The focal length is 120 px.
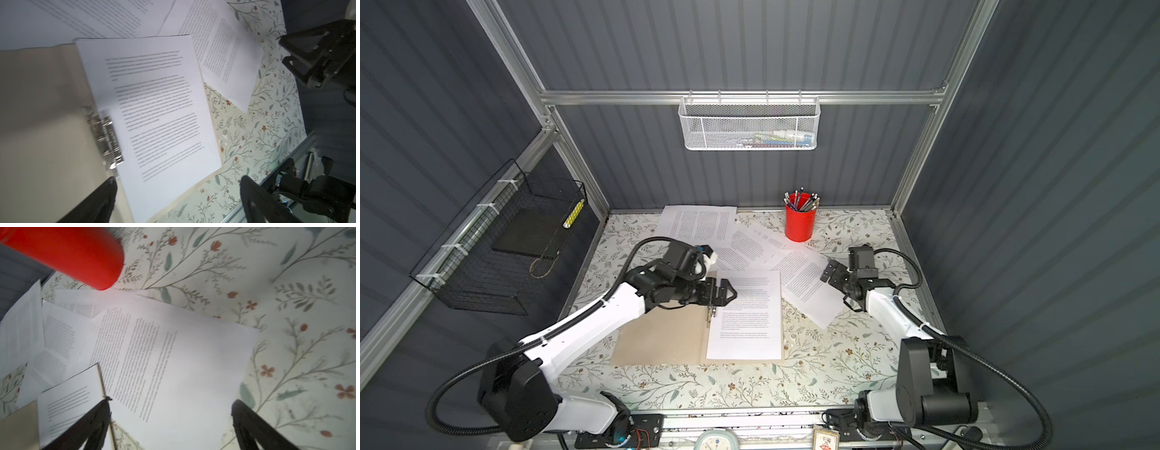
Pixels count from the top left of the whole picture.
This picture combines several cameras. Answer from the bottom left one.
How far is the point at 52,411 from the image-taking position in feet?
0.946

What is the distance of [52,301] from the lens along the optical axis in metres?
0.338

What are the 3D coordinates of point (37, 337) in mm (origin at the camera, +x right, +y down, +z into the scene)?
(-379, 4, 351)

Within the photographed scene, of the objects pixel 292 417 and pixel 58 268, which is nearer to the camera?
pixel 292 417

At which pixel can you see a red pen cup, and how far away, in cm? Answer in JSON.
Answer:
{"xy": [77, 256], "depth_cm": 18.7}

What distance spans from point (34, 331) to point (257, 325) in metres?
0.543

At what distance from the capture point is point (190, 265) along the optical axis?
193 millimetres

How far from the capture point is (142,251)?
0.234 m

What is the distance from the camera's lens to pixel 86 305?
0.281 meters

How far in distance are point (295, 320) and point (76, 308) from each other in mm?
398

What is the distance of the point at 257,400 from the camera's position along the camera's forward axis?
145 millimetres

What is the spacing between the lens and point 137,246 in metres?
0.239

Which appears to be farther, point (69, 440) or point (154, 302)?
point (154, 302)

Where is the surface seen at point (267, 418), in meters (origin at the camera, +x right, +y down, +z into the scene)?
(0.107, 0.087, 0.140)

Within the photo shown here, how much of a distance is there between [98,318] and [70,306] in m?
0.107

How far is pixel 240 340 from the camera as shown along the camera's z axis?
15.7 cm

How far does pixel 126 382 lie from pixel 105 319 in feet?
0.413

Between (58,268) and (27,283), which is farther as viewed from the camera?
(27,283)
